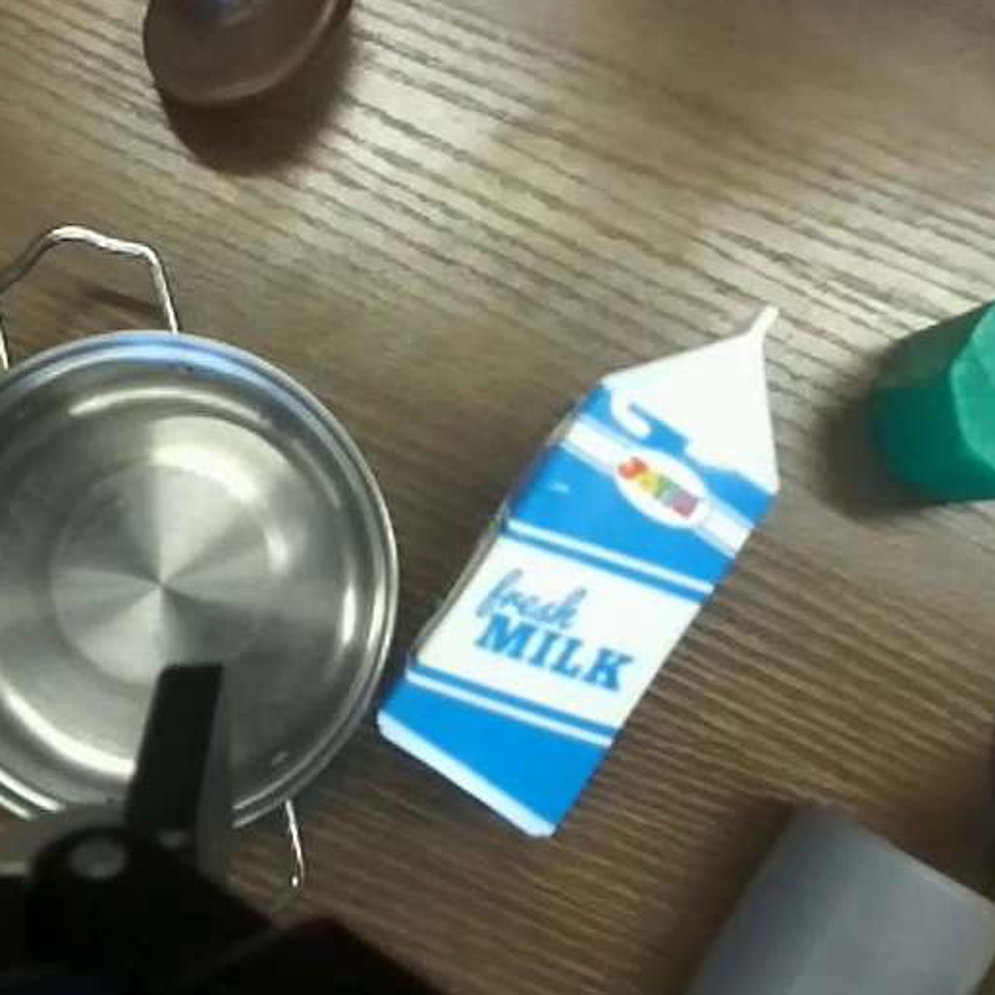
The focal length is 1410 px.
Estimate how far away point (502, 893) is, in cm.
30.7
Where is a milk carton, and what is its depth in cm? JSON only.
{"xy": [635, 508], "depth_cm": 25.4}
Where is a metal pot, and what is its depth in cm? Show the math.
Position in the image: (137, 517)
Endpoints: (48, 813), (239, 350)
Span in pixels = sqrt((239 - 48)^2 + (813 - 350)^2) = 501 px
Real span: about 10.1 cm
Distance from the camera = focal length * real span / span in pixels = 1410 * 10.1 / 501 = 28.4 cm
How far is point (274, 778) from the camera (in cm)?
28.4
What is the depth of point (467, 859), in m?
0.307
